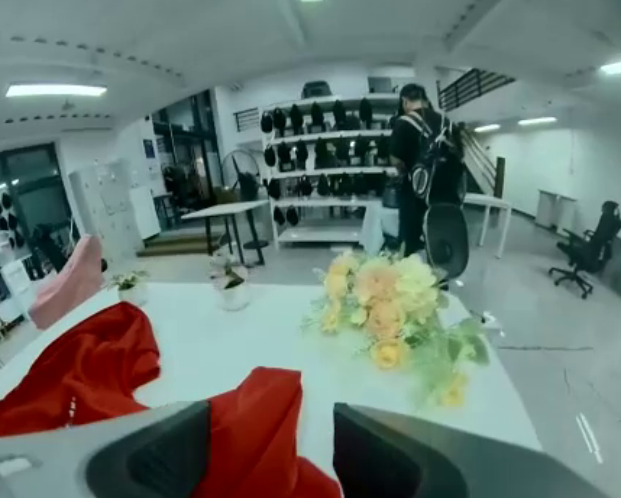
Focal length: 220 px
**From where the camera is, is pixel (112,319) the more distant one compared to pixel (93,186)? (Y/N)**
N.

**Depth comparison between pixel (309,236) and pixel (194,393): which is farther?**
Pixel (309,236).

**Looking at this photo, what's the depth of pixel (106,219)?**
2.80 m.

